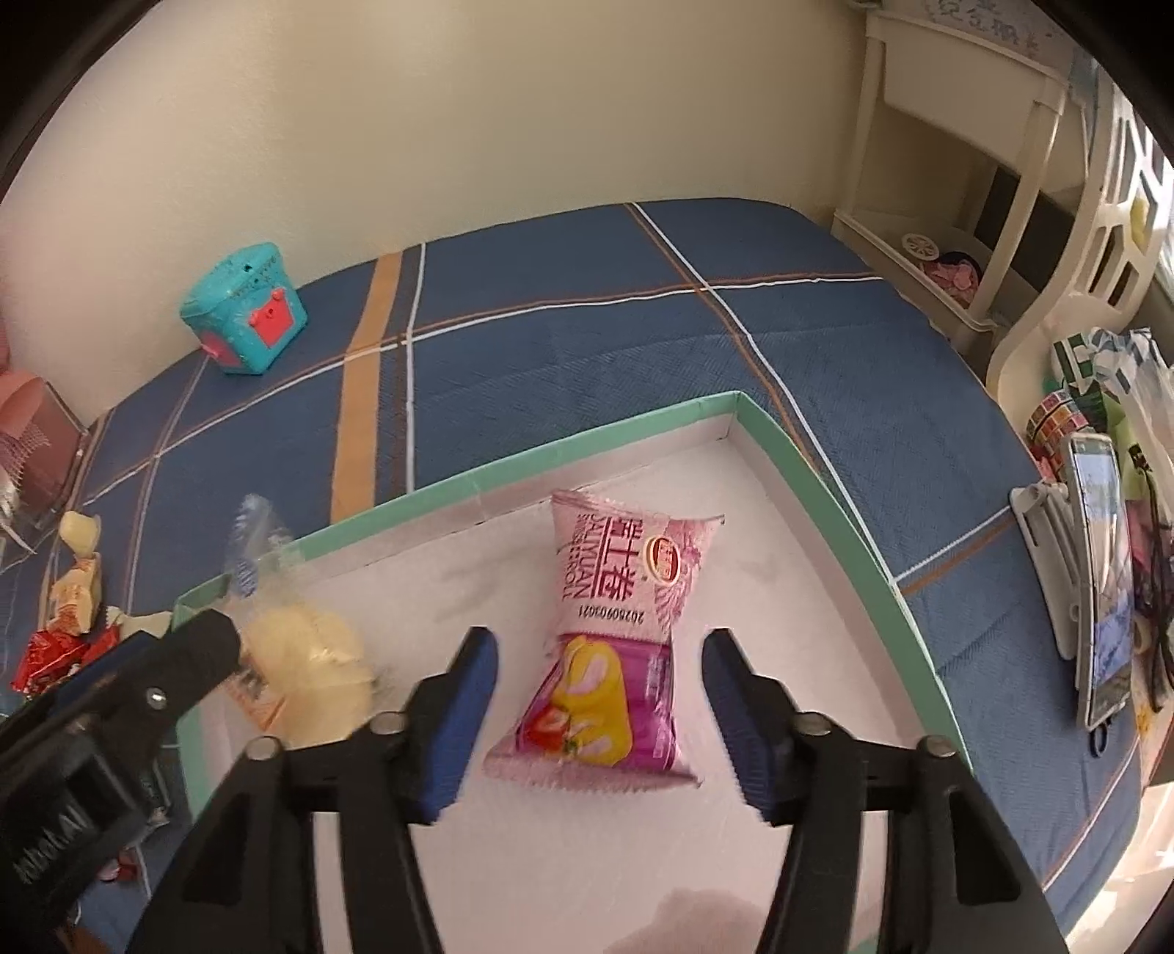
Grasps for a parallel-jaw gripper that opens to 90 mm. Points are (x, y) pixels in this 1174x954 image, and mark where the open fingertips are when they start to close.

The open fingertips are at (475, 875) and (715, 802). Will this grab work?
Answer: No

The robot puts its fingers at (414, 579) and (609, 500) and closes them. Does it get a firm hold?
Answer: No

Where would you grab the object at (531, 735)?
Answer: [[526, 629], [699, 655]]

